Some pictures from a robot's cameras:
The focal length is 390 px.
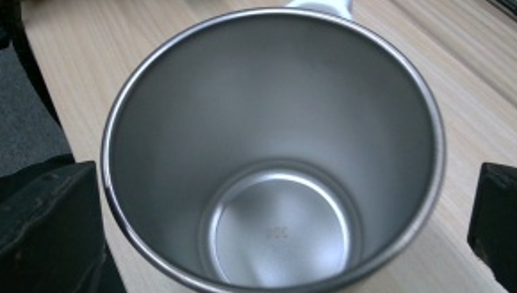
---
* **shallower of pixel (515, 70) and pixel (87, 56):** pixel (515, 70)
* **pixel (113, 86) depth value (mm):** 249
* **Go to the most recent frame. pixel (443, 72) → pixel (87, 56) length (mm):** 230
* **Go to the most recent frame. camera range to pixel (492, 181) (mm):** 81
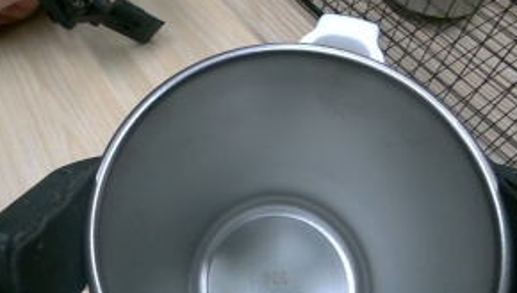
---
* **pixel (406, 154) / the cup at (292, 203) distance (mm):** 36
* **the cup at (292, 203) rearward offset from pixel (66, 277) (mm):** 43
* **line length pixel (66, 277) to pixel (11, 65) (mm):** 282
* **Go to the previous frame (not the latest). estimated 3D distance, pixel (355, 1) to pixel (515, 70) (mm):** 108
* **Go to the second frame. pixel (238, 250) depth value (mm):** 109
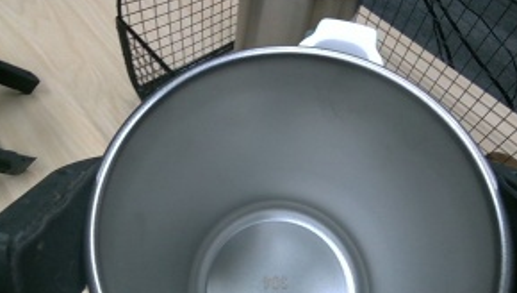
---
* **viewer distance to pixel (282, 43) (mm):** 271
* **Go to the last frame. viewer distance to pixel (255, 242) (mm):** 111
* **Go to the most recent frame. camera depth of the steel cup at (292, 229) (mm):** 112
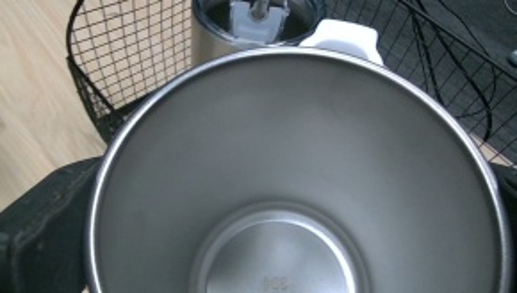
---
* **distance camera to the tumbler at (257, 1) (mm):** 233
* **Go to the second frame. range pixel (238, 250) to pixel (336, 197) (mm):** 31
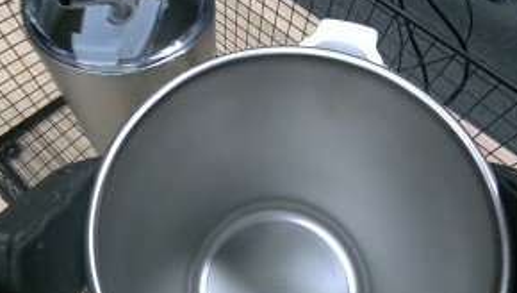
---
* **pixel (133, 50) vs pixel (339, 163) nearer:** pixel (339, 163)
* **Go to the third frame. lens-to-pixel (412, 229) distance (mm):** 95
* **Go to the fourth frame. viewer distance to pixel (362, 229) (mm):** 105
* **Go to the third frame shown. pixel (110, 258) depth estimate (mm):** 80
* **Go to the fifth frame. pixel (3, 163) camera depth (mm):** 309
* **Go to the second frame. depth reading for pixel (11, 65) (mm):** 291
